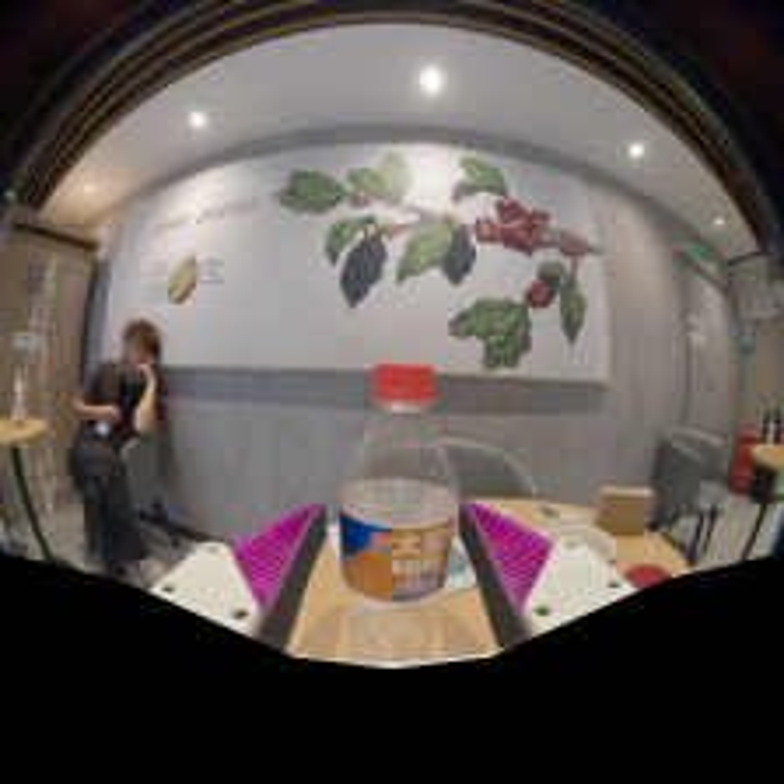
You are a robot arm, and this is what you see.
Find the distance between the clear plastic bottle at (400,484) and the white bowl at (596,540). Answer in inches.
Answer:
around 9.5 inches
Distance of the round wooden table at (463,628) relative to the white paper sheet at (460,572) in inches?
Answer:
around 4.2 inches
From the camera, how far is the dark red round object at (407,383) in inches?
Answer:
around 5.7 inches
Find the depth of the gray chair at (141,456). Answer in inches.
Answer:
around 39.0 inches
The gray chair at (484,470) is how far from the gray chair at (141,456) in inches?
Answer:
around 58.1 inches
